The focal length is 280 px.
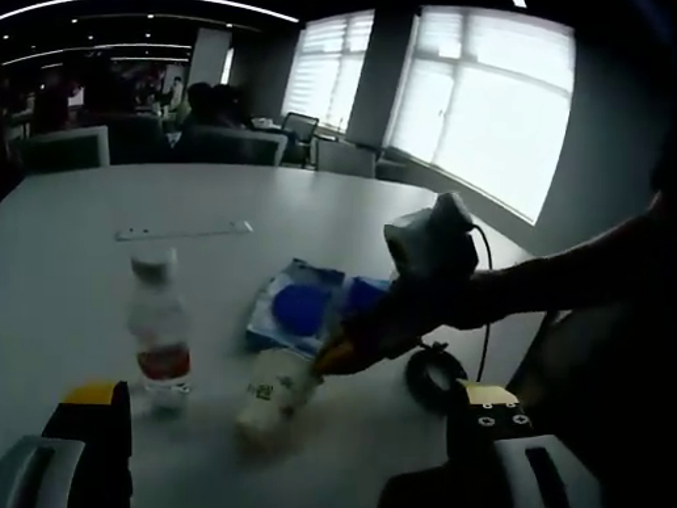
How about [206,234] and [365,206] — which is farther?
[365,206]

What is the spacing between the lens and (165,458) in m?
0.177

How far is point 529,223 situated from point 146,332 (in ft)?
8.026

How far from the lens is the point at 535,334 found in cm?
52.2

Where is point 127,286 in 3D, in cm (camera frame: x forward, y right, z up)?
(34.6, -32.8, -5.3)

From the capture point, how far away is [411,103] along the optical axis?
8.941ft

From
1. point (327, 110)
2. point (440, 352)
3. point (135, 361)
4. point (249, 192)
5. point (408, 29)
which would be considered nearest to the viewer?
point (135, 361)

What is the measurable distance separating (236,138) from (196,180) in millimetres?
471

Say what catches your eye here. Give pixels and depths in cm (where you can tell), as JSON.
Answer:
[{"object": "cup", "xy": [266, 395], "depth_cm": 23.0}, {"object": "bottle", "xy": [159, 338], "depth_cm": 17.0}, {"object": "black ring", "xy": [433, 382]}]

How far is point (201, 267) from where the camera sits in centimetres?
44.0

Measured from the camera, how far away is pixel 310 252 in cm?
56.7

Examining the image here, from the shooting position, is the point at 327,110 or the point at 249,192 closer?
the point at 249,192

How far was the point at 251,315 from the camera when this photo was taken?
0.378 meters

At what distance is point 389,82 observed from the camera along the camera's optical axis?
279.4 centimetres

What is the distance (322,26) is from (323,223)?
473.3 centimetres

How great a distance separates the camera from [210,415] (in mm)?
237

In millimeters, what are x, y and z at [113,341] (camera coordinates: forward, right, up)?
(259, -285, -116)

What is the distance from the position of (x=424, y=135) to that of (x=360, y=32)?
6.382 feet
